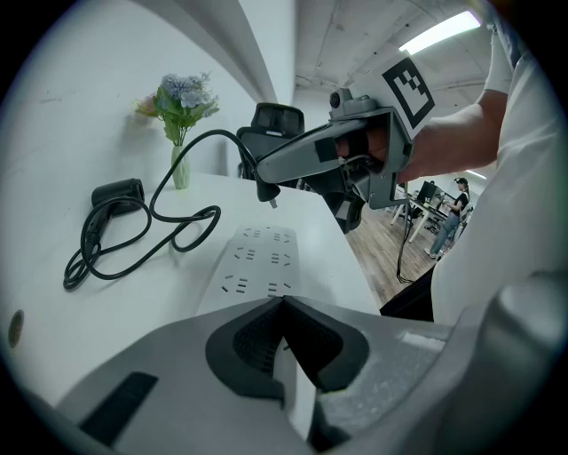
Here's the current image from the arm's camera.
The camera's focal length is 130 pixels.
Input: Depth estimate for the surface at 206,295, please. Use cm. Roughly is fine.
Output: 10 cm
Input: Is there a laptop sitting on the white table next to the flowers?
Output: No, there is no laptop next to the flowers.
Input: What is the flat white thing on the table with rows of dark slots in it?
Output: A power strip
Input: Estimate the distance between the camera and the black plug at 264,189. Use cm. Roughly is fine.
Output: 14 cm
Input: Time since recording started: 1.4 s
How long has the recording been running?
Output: 1.4 seconds
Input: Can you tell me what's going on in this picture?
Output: A person uses a hand-held gripper to hold the end of a black cable above a white power strip on a white table, with a vase of flowers nearby and another gripper in the foreground.
